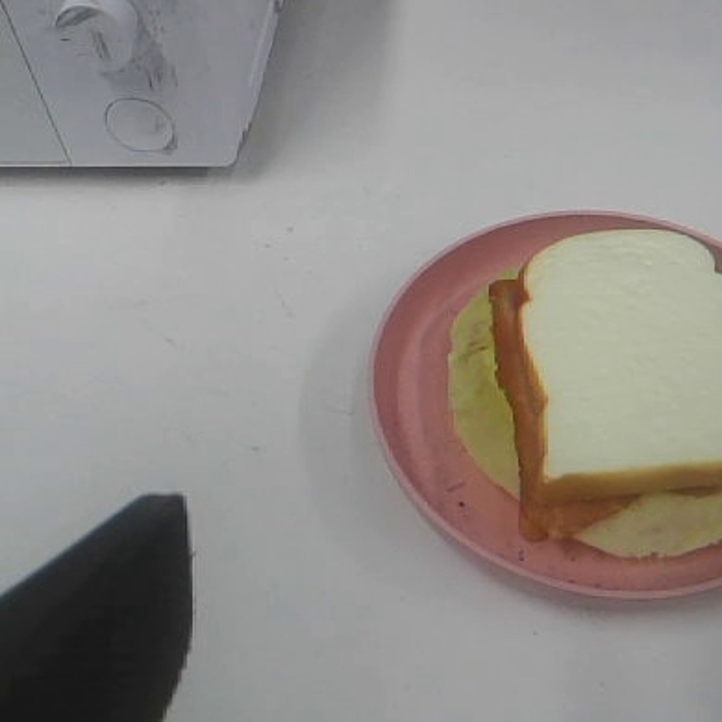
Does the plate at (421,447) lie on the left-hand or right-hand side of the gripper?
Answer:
left
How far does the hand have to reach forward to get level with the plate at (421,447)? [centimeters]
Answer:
26.1
